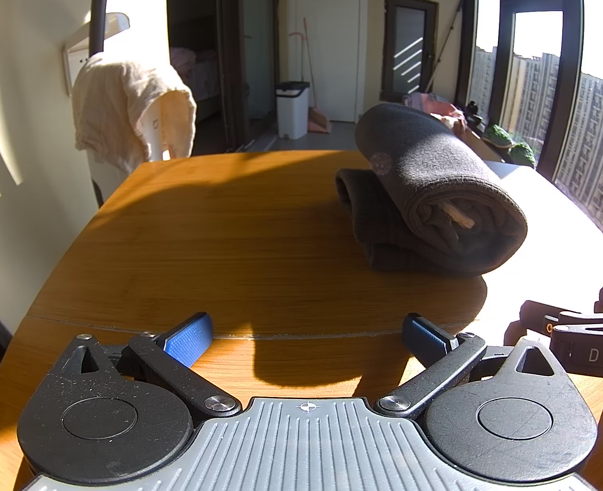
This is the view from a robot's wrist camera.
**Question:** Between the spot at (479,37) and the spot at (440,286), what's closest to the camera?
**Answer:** spot at (440,286)

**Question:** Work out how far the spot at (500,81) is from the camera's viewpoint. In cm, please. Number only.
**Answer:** 134

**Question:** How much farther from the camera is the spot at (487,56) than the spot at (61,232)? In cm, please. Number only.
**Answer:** 112

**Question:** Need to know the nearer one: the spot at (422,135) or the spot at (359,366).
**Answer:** spot at (359,366)

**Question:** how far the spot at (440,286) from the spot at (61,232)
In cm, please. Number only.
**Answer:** 66

